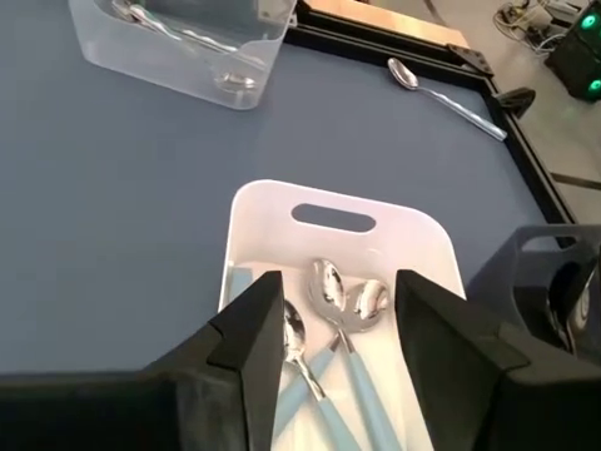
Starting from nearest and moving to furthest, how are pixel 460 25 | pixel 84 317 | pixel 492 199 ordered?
pixel 84 317, pixel 492 199, pixel 460 25

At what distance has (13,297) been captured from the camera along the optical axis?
24.1 cm

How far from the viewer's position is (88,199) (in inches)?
11.70

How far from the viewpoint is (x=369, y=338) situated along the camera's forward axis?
0.936 feet

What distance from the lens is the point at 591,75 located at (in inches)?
108.25

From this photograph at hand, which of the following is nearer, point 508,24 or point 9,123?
point 9,123

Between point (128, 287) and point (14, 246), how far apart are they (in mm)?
78

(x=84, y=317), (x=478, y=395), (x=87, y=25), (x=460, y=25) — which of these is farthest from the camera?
(x=460, y=25)

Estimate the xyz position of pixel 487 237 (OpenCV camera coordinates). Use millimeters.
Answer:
(181, 12, 397)

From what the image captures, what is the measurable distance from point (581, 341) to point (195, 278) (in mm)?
291

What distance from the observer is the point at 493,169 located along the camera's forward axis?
473 mm

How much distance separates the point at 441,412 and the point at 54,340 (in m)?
0.232

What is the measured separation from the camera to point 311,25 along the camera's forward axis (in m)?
0.541

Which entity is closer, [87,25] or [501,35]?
[87,25]

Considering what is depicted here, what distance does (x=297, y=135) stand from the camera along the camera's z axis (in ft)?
1.344

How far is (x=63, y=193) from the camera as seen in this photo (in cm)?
29.5

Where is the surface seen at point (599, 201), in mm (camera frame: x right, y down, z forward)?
(1527, -125, 2090)

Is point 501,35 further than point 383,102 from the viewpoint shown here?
Yes

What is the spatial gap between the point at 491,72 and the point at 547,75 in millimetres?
2919

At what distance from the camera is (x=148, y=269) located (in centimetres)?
27.7

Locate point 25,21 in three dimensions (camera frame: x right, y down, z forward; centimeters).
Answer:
(-27.5, -20.4, 40.0)

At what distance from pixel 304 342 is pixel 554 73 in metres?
3.527

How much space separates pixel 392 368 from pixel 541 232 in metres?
0.147
